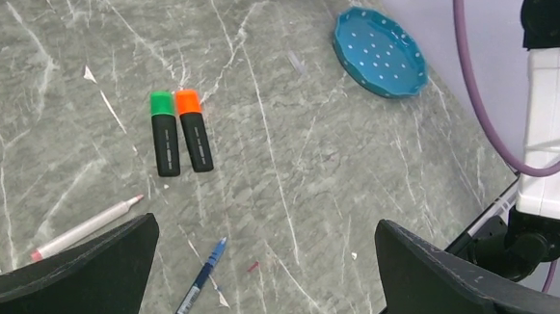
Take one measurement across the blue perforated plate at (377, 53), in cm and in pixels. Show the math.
Real size ≈ 19.2 cm
Opposite edges: (340, 15), (417, 93)
Size in the image = √((417 - 340)² + (93 - 15)²) = 110 px
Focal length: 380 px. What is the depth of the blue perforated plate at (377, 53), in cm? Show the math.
Distance from the camera = focal length · real size / size in the image = 380 · 19.2 / 110 = 66.3 cm
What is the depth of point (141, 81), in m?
0.459
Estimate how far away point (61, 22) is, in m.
0.448
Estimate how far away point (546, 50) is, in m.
0.371
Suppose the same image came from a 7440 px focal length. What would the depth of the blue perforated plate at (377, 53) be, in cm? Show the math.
Distance from the camera = focal length · real size / size in the image = 7440 · 19.2 / 110 = 1298.6 cm
